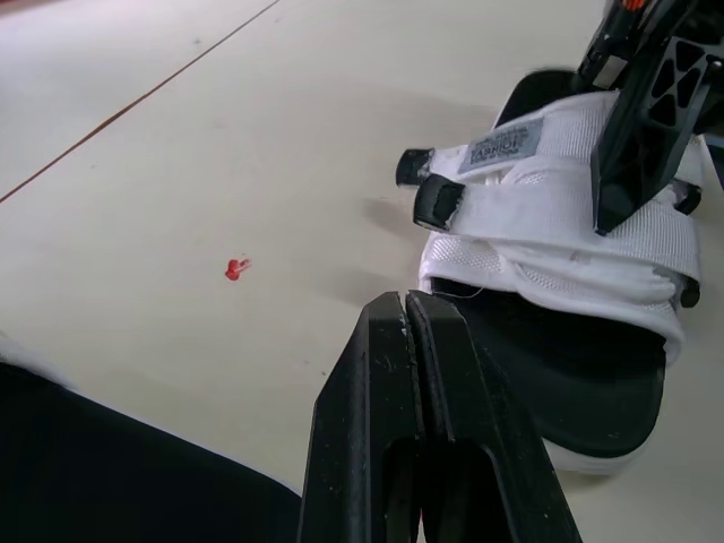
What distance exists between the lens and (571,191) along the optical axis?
0.144m

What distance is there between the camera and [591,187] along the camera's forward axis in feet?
0.468

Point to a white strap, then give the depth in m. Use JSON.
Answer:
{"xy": [543, 210], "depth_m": 0.144}

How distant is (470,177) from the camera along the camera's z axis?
185 millimetres

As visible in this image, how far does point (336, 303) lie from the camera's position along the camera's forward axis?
0.192m

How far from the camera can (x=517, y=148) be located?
166mm

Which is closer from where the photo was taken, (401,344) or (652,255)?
(401,344)

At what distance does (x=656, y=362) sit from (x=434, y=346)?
110 mm

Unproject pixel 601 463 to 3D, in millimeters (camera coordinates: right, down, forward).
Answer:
(72, 58, 133)

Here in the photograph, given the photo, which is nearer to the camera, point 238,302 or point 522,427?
point 522,427

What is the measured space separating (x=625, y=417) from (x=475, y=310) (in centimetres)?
5.6

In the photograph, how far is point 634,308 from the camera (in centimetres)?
13.7

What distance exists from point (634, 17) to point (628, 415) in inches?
5.05

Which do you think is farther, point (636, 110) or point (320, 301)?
point (320, 301)

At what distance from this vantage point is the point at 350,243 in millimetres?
216

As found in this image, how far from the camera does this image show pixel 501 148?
0.173 meters

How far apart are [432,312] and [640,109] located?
0.349ft

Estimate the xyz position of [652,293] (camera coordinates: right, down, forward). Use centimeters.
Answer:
(8.8, 0.7, 13.5)
